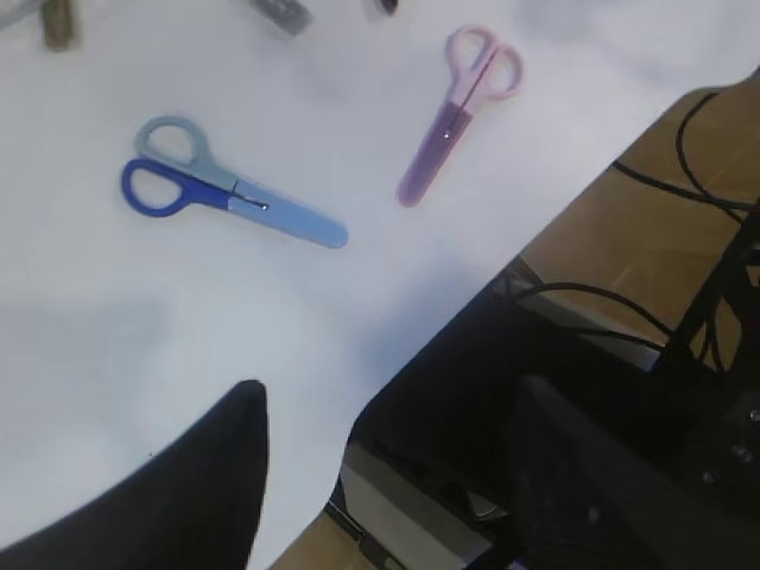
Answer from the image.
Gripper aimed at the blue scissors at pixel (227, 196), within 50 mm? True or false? False
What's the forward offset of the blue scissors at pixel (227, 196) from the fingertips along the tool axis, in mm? The blue scissors at pixel (227, 196) lies ahead of the gripper tips, along the gripper axis, by 209 mm.
